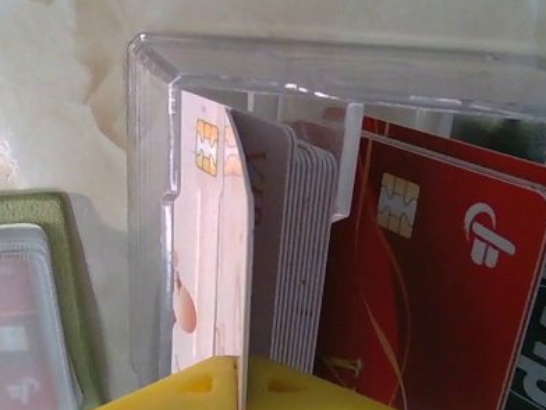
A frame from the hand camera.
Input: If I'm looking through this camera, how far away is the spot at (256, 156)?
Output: Roughly 0.10m
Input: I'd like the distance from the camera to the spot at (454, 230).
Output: Roughly 0.10m
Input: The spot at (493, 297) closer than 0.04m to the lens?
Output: No
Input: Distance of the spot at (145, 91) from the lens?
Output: Roughly 0.14m
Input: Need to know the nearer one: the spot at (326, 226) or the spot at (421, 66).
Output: The spot at (326, 226)
